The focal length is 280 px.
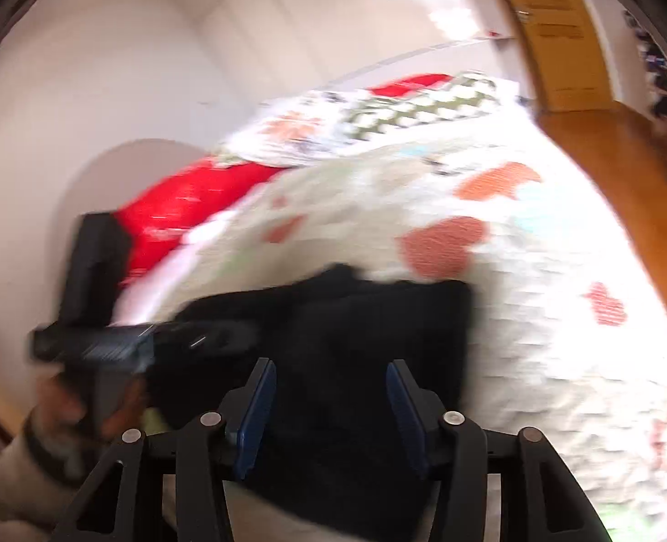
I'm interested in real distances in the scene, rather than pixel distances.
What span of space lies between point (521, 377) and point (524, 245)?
0.123m

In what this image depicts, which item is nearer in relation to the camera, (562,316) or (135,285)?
(562,316)

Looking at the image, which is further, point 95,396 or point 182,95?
point 182,95

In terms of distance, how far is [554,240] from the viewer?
19.1 cm

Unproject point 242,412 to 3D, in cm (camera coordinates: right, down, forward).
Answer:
(-2.9, 4.4, 7.8)

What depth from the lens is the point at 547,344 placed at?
140 mm

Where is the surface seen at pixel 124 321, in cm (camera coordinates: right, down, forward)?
(-59.2, 13.4, 63.0)

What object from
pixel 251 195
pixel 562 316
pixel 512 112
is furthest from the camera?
pixel 251 195

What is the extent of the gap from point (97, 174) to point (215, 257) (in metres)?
1.424

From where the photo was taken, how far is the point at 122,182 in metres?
1.301

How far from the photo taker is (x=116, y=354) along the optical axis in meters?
0.119

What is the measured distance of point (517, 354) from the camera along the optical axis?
148 millimetres

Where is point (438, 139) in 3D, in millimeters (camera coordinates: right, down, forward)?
(205, -260, 484)

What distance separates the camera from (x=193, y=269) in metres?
0.585

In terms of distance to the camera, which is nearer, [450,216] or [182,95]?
[450,216]

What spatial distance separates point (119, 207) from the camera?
1.293m

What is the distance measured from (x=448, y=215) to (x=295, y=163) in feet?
1.874

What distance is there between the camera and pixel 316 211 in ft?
1.542

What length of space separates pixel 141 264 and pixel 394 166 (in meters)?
0.857

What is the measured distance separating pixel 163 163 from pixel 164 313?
4.983 ft

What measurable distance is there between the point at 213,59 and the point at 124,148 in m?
1.224

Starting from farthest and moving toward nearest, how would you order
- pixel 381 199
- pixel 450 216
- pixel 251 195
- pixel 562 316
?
pixel 251 195 → pixel 381 199 → pixel 450 216 → pixel 562 316

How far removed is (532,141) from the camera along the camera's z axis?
33.3cm
